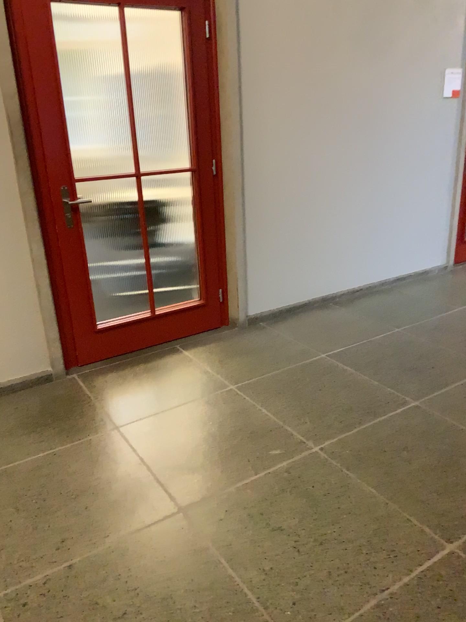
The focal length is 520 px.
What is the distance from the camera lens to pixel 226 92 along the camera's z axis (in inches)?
125

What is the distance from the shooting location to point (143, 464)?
7.32 ft

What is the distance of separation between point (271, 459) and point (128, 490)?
2.02 feet

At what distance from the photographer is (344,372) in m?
2.97

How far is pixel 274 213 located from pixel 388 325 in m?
1.11

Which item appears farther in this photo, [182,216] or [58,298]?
[182,216]

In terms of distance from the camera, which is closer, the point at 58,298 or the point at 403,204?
the point at 58,298

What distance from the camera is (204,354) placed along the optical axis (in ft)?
10.6

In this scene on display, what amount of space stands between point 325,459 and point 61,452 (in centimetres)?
118

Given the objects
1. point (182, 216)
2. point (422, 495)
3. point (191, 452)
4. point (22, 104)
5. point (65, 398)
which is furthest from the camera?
point (182, 216)

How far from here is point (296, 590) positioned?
1.61 metres

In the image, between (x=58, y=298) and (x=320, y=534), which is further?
(x=58, y=298)

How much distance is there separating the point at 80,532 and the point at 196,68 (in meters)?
2.59

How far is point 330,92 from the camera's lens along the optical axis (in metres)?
3.57

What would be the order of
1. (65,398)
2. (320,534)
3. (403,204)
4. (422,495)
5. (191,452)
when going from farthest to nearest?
(403,204) > (65,398) > (191,452) > (422,495) > (320,534)

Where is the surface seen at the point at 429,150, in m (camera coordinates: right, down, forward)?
(1.64, -1.27, 4.29)

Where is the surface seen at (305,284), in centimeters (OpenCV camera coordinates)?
(56, -15, 393)

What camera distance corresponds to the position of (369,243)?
418cm

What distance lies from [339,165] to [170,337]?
1.77m

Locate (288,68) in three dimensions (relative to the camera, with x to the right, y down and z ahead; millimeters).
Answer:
(368, -1528, 3344)

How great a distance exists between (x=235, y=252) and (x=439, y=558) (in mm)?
2234

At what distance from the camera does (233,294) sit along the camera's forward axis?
3568 millimetres

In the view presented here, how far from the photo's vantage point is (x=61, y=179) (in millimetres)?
2791
